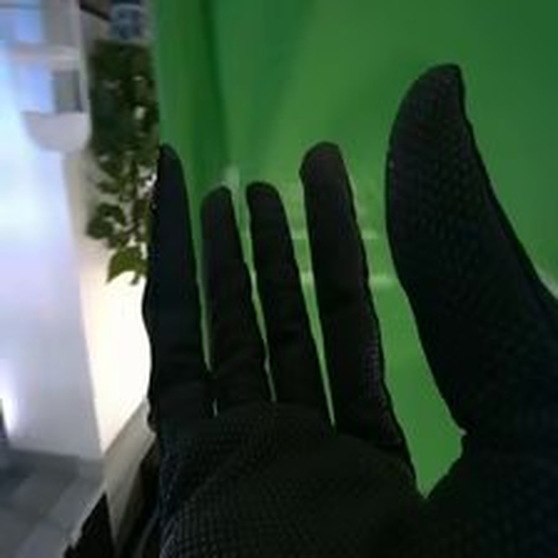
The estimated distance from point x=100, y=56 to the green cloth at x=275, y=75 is 86.7 inches.
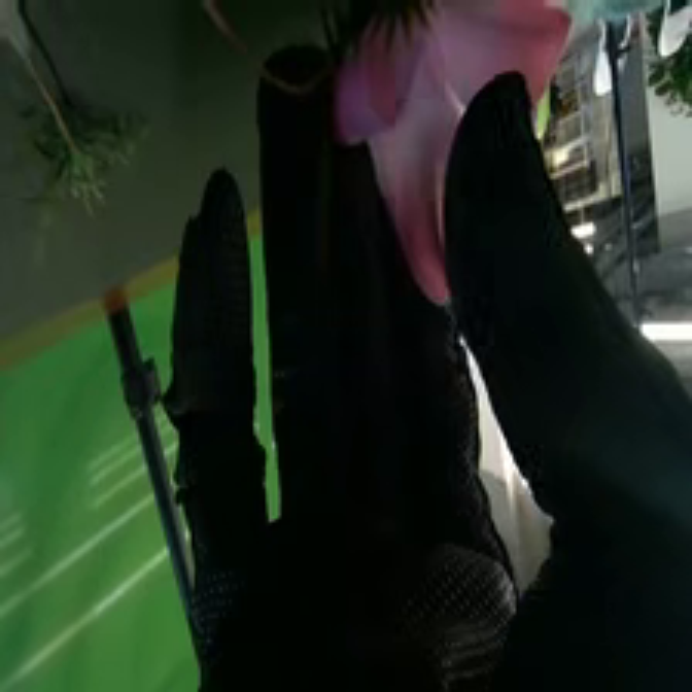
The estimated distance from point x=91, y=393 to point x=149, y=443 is 32.5 inches.
